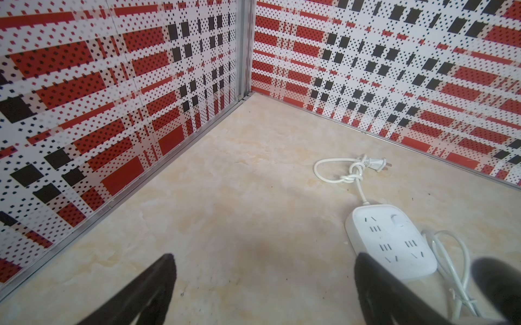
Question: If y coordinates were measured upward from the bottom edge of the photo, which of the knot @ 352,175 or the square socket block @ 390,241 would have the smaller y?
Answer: the square socket block

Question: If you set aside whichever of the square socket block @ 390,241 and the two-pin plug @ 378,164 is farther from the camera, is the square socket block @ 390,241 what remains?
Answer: yes

